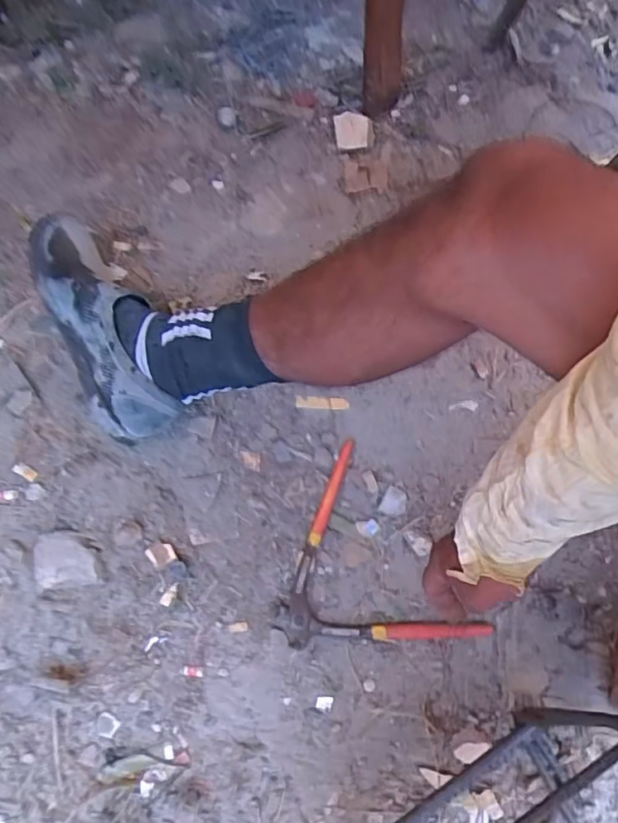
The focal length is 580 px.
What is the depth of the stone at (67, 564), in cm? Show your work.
Endpoints: (33, 567), (101, 567)
Physical span ≈ 6.7 cm
Span in pixels = 101 - 33 = 68 px
Depth = focal length * physical span / span in pixels = 580 * 6.7 / 68 = 57.1 cm
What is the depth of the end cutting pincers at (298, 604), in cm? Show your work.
Endpoints: (271, 625), (492, 625)
Physical span ≈ 22.6 cm
Span in pixels = 492 - 271 = 221 px
Depth = focal length * physical span / span in pixels = 580 * 22.6 / 221 = 59.3 cm
